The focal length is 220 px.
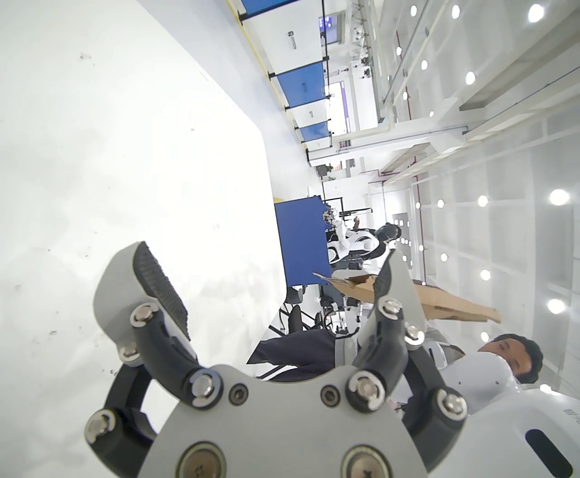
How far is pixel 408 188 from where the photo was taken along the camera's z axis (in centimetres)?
628.9

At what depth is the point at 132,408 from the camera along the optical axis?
6.9cm

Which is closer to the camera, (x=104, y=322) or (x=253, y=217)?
(x=104, y=322)

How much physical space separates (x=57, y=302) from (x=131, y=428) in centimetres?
15.5

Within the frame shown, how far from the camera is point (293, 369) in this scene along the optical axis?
1.056 meters

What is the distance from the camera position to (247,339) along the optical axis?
1.511 feet

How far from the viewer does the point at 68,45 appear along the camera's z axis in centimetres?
17.2

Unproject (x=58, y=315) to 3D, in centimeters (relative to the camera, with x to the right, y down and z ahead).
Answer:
(-17.0, 5.4, 15.4)

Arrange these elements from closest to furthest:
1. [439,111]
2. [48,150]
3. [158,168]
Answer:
[48,150], [158,168], [439,111]

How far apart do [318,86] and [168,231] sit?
517.2 centimetres

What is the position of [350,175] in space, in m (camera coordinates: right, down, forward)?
(2.052, -2.051, 6.435)

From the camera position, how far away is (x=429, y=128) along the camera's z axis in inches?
174.76

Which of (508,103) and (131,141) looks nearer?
(131,141)

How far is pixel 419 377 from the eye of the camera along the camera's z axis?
75 mm

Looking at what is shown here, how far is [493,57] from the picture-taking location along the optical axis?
2886 millimetres

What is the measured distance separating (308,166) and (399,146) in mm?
2570

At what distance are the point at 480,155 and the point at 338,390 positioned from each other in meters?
5.971

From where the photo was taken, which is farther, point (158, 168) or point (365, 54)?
point (365, 54)

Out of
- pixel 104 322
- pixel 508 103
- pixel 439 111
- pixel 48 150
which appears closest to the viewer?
pixel 104 322

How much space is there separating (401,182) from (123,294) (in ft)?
24.311

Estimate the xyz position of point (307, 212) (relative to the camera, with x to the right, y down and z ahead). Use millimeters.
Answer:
(183, -227, 1544)

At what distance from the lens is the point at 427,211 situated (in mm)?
6043

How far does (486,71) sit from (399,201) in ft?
11.879
